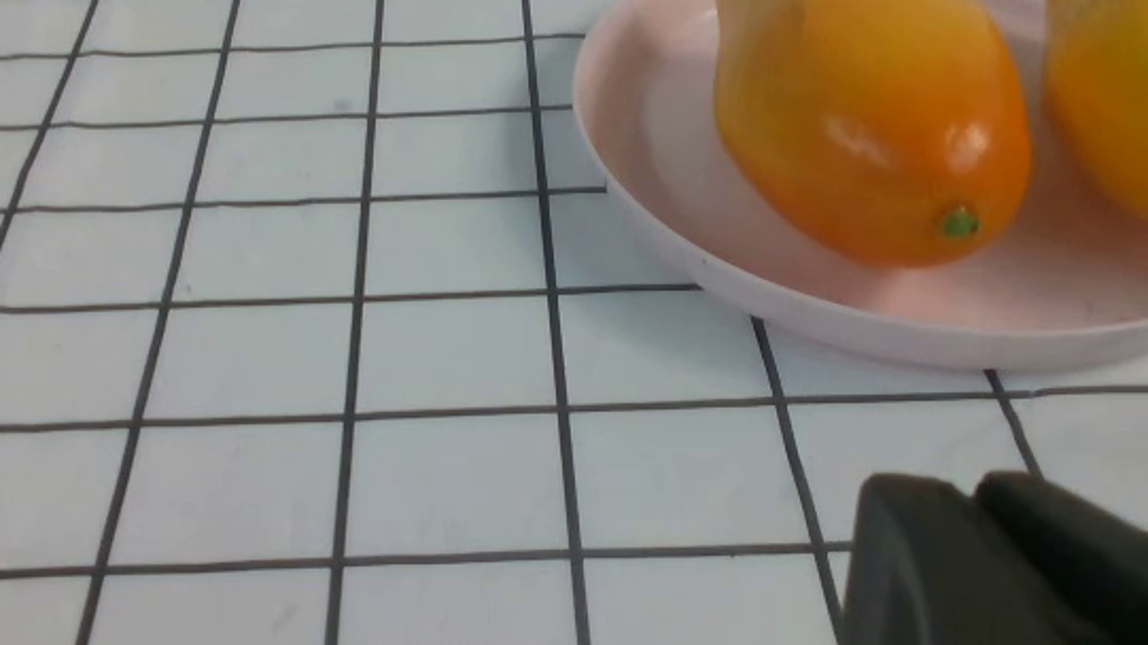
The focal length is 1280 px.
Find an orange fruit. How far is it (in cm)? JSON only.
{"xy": [873, 81], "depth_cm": 28.4}
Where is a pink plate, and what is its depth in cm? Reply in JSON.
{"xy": [639, 132], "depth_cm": 36.2}
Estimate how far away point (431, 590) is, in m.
0.258
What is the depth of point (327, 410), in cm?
29.6
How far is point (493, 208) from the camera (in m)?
0.348
